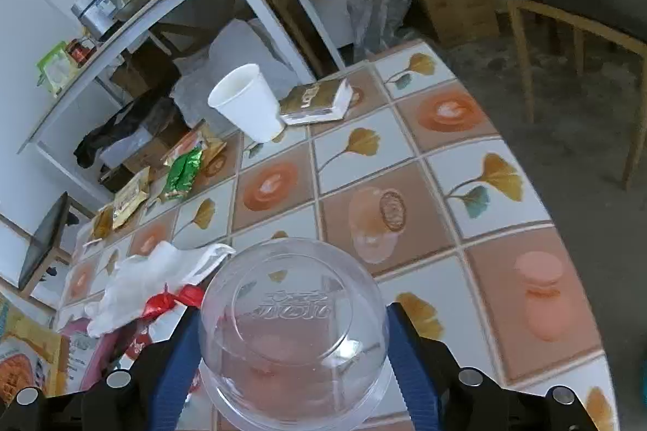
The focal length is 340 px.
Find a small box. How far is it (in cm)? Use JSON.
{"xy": [316, 99], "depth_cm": 35.8}
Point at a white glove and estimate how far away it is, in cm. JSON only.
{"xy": [146, 280], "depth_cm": 29.5}
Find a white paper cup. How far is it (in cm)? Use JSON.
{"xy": [248, 99], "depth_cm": 35.6}
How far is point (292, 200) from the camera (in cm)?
32.3
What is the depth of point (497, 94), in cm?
86.8
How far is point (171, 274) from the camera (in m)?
0.300
